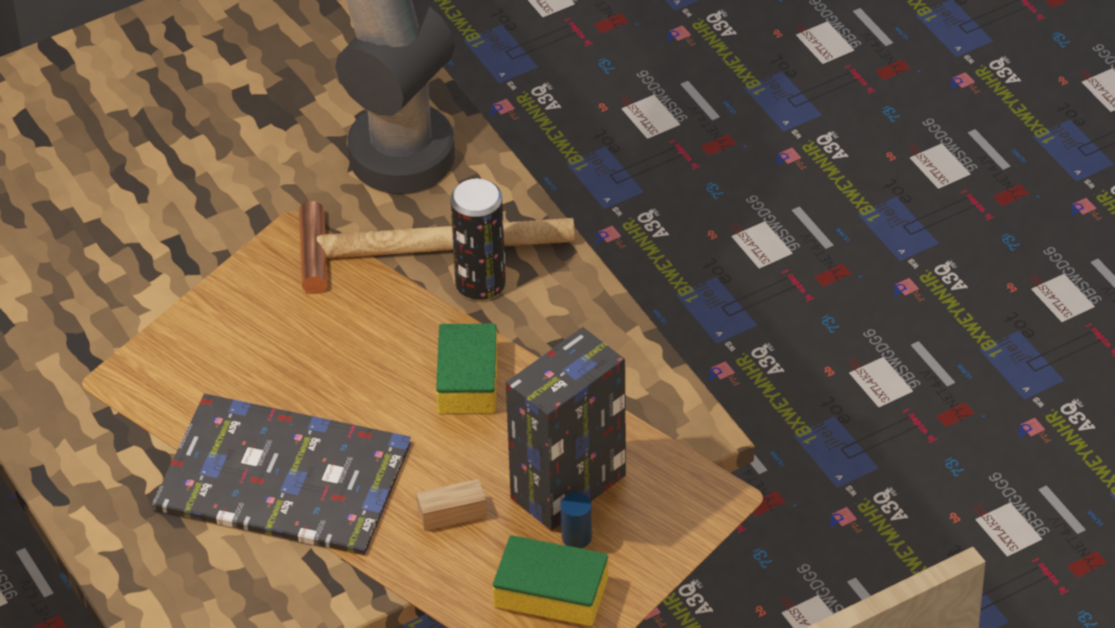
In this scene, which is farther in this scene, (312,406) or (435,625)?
(435,625)

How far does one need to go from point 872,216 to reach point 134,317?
1.252 m

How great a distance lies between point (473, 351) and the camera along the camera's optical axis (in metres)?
3.794

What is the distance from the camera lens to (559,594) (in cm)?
358.4

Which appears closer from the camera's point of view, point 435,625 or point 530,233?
point 530,233

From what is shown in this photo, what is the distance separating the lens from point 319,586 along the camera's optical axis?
11.954 ft

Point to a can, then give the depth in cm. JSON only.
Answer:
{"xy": [478, 239], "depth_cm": 382.4}

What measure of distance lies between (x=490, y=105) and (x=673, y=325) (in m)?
0.462

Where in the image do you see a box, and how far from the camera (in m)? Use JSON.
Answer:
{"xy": [566, 425], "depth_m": 3.591}

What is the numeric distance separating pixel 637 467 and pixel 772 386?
89.6 cm

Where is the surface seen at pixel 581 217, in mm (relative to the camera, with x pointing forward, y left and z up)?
(4814, -31, 124)

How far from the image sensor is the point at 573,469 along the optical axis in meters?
3.646

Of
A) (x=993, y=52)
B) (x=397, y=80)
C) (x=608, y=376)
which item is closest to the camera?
(x=608, y=376)

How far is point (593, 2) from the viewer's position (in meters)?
5.089

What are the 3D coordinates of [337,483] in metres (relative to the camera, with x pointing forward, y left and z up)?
(3.717, 0.219, -0.168)

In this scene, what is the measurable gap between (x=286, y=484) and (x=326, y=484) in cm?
4.0

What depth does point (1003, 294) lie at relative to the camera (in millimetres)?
4709

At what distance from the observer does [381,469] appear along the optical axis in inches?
146.77

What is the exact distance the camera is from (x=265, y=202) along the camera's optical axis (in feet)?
13.125
